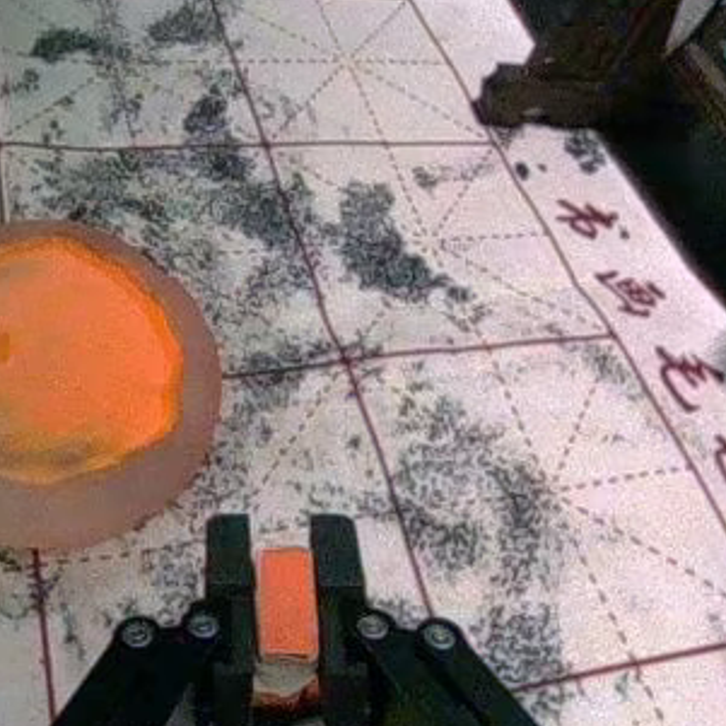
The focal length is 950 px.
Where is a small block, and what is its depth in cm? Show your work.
Location: (288, 604)
Opposite edges: (287, 548), (287, 659)
Size in pixels = 659 - 548 = 111 px
Real size ≈ 1.7 cm
Distance from the camera = focal length × real size / size in pixels = 950 × 1.7 / 111 = 14.5 cm
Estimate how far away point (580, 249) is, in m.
0.35
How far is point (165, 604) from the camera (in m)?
0.24
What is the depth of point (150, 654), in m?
0.14
